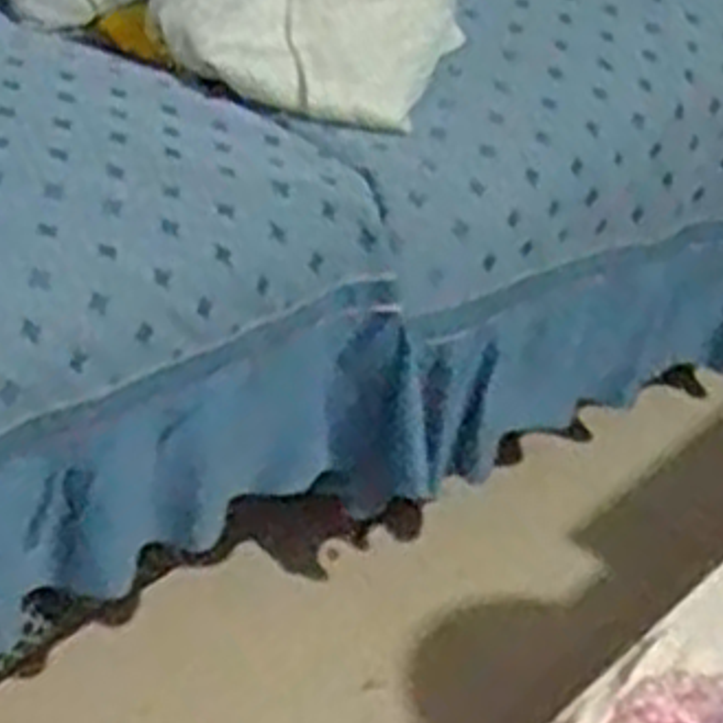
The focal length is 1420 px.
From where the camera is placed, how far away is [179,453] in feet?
3.662

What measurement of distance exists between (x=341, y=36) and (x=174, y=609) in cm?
55.2

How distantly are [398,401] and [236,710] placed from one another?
11.85 inches

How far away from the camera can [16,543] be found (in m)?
1.049

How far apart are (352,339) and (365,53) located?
0.283 metres

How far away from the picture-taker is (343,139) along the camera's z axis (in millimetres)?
1251

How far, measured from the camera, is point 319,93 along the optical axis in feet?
4.127

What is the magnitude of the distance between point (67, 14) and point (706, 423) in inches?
32.62

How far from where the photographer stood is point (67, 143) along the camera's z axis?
1095 mm

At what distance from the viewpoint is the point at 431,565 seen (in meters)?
1.416

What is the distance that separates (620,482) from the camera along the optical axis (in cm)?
156.5

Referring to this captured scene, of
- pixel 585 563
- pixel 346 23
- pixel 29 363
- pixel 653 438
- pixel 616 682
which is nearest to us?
pixel 616 682

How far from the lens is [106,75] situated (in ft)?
4.052

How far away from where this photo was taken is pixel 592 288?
1.400m

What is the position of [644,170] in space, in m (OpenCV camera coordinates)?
(0.271, -0.185, 1.392)

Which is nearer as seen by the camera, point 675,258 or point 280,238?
point 280,238

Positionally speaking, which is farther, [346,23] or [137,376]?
[346,23]

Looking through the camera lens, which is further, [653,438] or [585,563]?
[653,438]

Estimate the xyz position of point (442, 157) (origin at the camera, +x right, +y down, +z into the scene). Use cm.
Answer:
(7.2, -18.2, 126.8)

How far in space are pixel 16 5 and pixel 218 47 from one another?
245 millimetres

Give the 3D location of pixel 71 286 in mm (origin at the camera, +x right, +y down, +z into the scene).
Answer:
(-207, -53, 1002)

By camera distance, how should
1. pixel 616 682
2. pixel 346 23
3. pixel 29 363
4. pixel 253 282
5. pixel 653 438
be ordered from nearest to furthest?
1. pixel 616 682
2. pixel 29 363
3. pixel 253 282
4. pixel 346 23
5. pixel 653 438

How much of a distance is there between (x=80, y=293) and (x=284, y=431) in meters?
0.257
